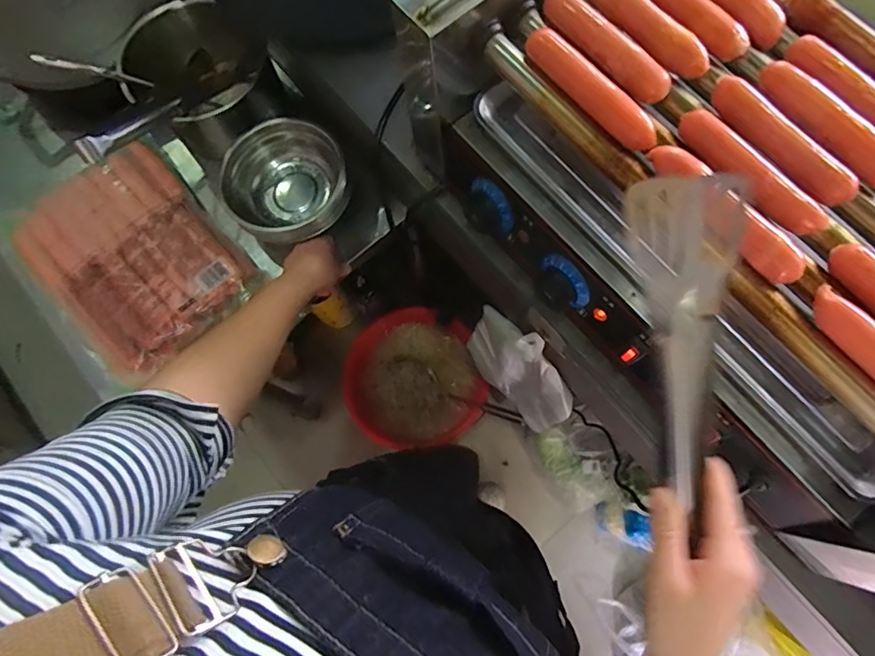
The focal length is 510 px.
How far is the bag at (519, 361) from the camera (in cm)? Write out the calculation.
Edge pixels: (478, 320), (567, 418)
Real size ≈ 18.5 cm
Size in the image = √((567 - 478)² + (418 - 320)²) = 132 px
Depth = focal length · real size / size in the image = 510 · 18.5 / 132 = 71.5 cm
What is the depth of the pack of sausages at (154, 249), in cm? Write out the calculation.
Edge pixels: (72, 175), (201, 334)
Real size ≈ 27.1 cm
Size in the image = √((201 - 72)² + (334 - 175)²) = 205 px
Depth = focal length · real size / size in the image = 510 · 27.1 / 205 = 67.4 cm
